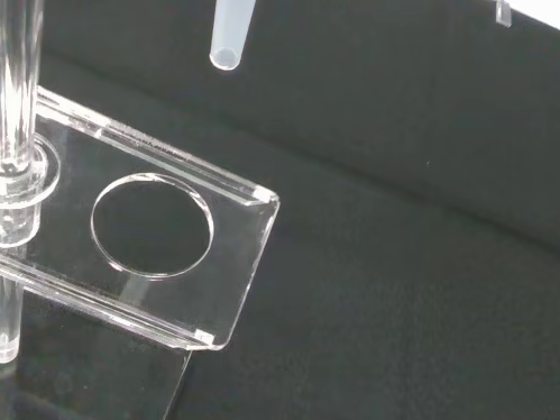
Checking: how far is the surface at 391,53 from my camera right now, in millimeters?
About 677 mm
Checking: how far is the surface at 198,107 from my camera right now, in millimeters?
About 555 mm
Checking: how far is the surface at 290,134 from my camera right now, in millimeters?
About 573 mm
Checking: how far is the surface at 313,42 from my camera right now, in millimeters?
About 646 mm
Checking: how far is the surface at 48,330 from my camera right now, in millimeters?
About 423 mm
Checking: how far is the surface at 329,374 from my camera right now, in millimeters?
About 469 mm
